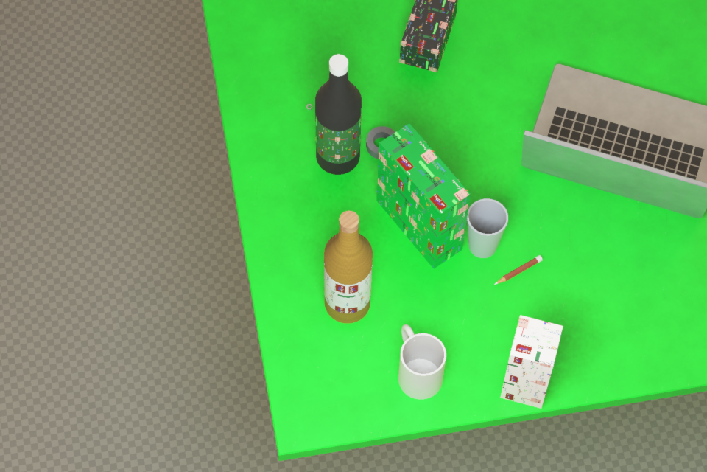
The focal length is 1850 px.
Question: What's the z-distance of the bottle @ (347, 272) from the camera? Give it in cm. Leave out the unit.
Answer: 287

Question: Along the viewing direction, how far away is the box @ (422, 195)? Give it in cm. Leave out the unit.
Answer: 293

Question: Which is the more faraway one, the surface at (101, 461) or the laptop @ (623, 134)?
Answer: surface at (101, 461)

Question: Which is nearer to us in this shot, the surface at (183, 325) or the surface at (610, 88)?
Answer: surface at (610, 88)

Question: Looking at this photo, what's the depth of the surface at (518, 354)? Give it in cm. Leave out the unit.
Answer: 282

Question: What's the spatial distance between the bottle @ (347, 272) and the surface at (610, 88)? Give it in cm. Leave out the unit.
Answer: 66

Question: Give me the direct distance from the laptop @ (623, 134) to the box @ (422, 195). Give it in cm. Leave out the unit.
Answer: 46

